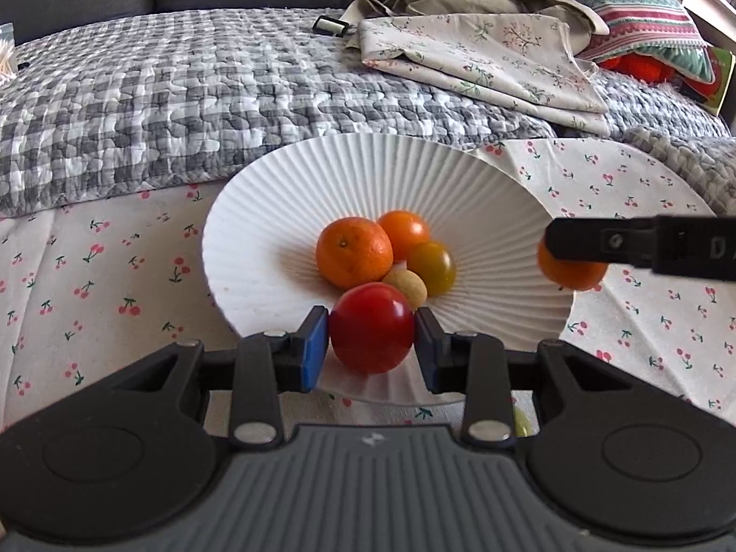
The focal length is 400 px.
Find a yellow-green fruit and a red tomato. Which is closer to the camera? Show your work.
Yellow-green fruit: at (432, 268), depth ≈ 22.4 cm
Red tomato: at (372, 327), depth ≈ 13.9 cm
Compare the depths: 13.9 < 22.4
Closer to the camera: red tomato
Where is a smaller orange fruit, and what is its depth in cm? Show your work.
Location: (404, 228)
Edge pixels: (396, 210), (413, 248)
Size in the image = √((413 − 396)² + (248 − 210)²) = 42 px
Actual size ≈ 2.7 cm
Distance = focal length × actual size ÷ size in the image = 400 × 2.7 ÷ 42 = 25.7 cm
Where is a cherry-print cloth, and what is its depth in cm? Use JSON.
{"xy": [56, 269], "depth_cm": 21.4}
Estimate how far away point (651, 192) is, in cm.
33.4
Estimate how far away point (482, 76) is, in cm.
38.6
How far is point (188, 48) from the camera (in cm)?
38.7
